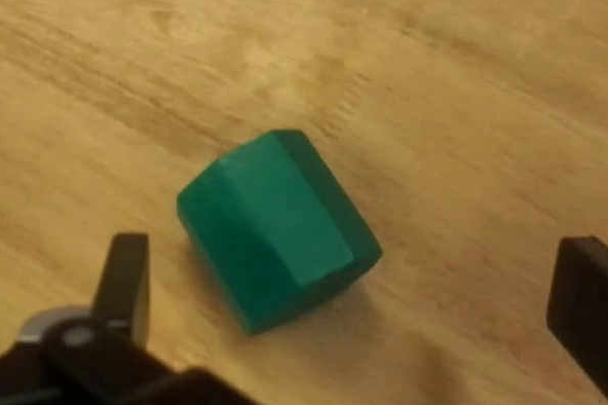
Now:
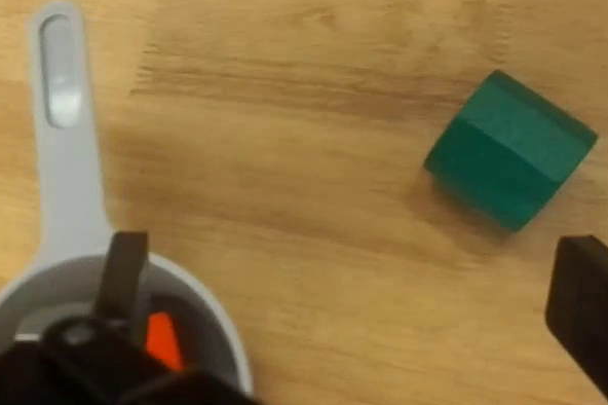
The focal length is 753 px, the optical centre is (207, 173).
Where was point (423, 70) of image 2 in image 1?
[240, 112]
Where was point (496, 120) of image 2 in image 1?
[256, 177]
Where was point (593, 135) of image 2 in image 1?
[377, 247]
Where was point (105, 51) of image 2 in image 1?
out of view
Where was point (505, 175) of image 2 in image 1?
[246, 254]
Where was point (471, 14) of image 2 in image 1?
[322, 71]
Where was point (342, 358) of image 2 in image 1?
out of view
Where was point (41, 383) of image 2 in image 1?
on the gripper
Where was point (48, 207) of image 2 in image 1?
out of view
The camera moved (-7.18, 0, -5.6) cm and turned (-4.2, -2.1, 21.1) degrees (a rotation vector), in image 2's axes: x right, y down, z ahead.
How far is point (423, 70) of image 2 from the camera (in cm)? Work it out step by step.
In image 1: (240, 112)
Lens distortion: small
Corrected for the turn = (240, 112) rotated by (4.2, 2.1, -21.1) degrees = (233, 44)
Shift in x = 233 − 423 = -190 px
Pixels from centre = 233 − 207 = 26 px
Depth = (focal length × move right − pixels from centre × move ahead) ÷ shift = (753 × (-7.18) − 26 × (-5.6)) ÷ (-190) = (-5406.54 − (-145.6)) ÷ (-190) = -5260.94 ÷ (-190) = 27.7 cm
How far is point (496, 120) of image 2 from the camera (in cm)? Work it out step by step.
In image 1: (256, 177)
Lens distortion: small
Corrected for the turn = (256, 177) rotated by (4.2, 2.1, -21.1) degrees = (271, 100)
Shift in x = 271 − 496 = -225 px
Pixels from centre = 271 − 207 = 64 px
Depth = (focal length × move right − pixels from centre × move ahead) ÷ shift = (753 × (-7.18) − 64 × (-5.6)) ÷ (-225) = (-5406.54 − (-358.4)) ÷ (-225) = -5048.14 ÷ (-225) = 22.4 cm
